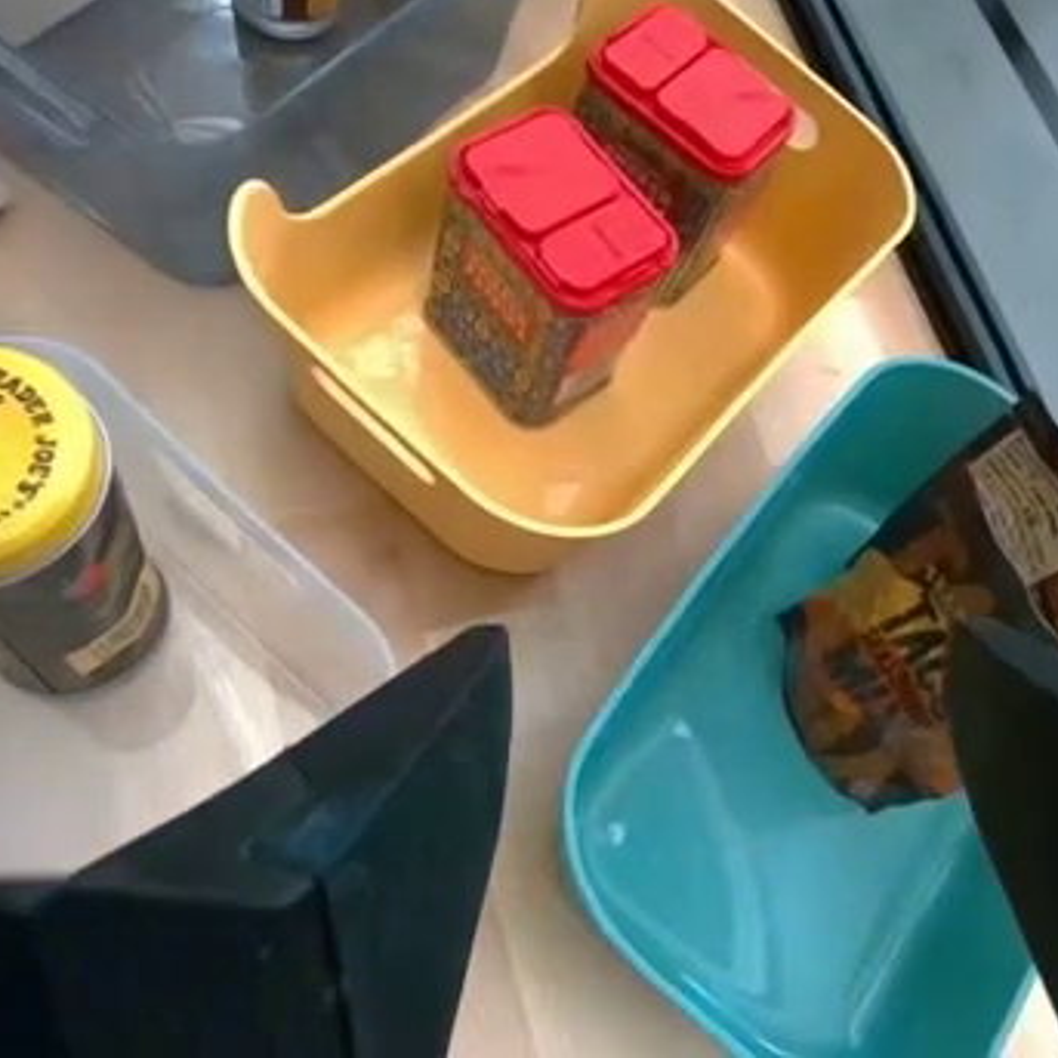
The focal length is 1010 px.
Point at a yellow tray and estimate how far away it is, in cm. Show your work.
Pixel: (340, 251)
Endpoints: (439, 129), (739, 413)
Apparent span = √((739 − 439)² + (413 − 129)²) = 413 px
True span ≈ 14.2 cm
Depth = focal length × true span ÷ apparent span = 1010 × 14.2 ÷ 413 = 34.7 cm
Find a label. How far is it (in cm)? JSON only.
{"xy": [1047, 538], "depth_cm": 28.2}
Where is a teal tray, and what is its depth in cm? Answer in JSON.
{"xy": [806, 914], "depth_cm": 31.4}
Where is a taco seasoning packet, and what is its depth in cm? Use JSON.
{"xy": [951, 553], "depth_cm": 25.4}
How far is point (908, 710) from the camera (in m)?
0.284
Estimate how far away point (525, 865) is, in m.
0.299
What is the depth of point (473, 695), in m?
0.085
